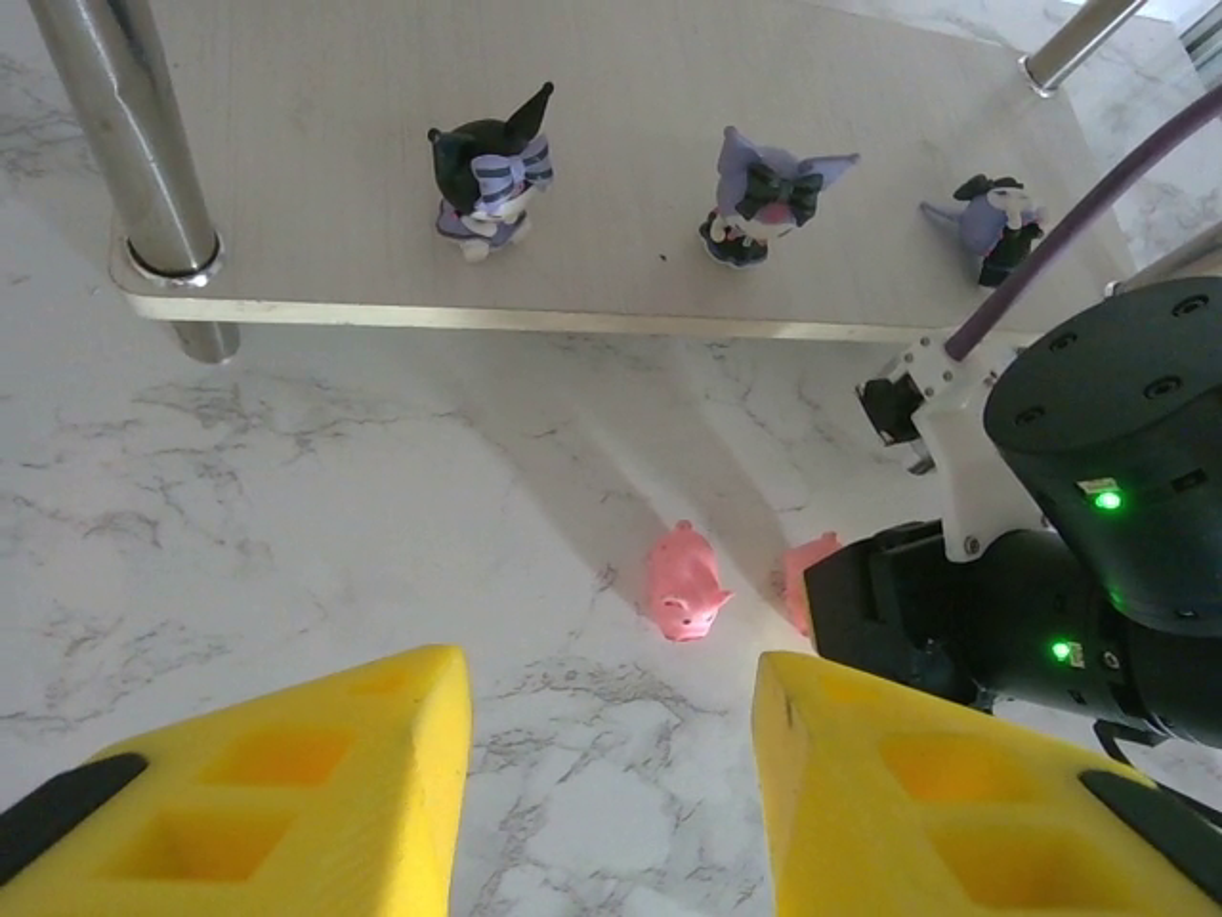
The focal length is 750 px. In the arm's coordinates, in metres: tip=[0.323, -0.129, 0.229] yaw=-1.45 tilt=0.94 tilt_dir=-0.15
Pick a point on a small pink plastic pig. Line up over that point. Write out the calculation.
Small pink plastic pig: at (690, 597)
Where the gripper would land: (426, 728)
Offset right in the picture ≈ 0.100 m
Offset up in the picture ≈ 0.053 m
Picture right, in the arm's axes = (cos(yaw), sin(yaw)) = (cos(-1.45), sin(-1.45)) = (0.121, -0.993)
Picture up, in the arm's axes = (-sin(yaw), cos(yaw)) = (0.993, 0.121)
Move = offset right · picture right + offset up · picture up = 0.100 · (0.121, -0.993) + 0.053 · (0.993, 0.121) = (0.065, -0.093) m
New position = tip + move = (0.323, -0.129) + (0.065, -0.093) = (0.388, -0.222) m
Distance to move = √(0.065² + (-0.093)²) = 0.113 m
Lined up before moving (within 0.02 m)? 0.113 ≥ 0.02, so no
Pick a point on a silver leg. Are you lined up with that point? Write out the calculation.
Silver leg: at (104, 46)
Where the gripper would land: (426, 728)
Offset right in the picture ≈ -0.103 m
Offset up in the picture ≈ 0.139 m
Picture right, in the arm's axes = (cos(yaw), sin(yaw)) = (cos(-1.45), sin(-1.45)) = (0.121, -0.993)
Picture up, in the arm's axes = (-sin(yaw), cos(yaw)) = (0.993, 0.121)
Move = offset right · picture right + offset up · picture up = -0.103 · (0.121, -0.993) + 0.139 · (0.993, 0.121) = (0.126, 0.119) m
New position = tip + move = (0.323, -0.129) + (0.126, 0.119) = (0.449, -0.010) m
Distance to move = √(0.126² + 0.119²) = 0.173 m
Lined up (within 0.02 m)? 0.173 ≥ 0.02, so no
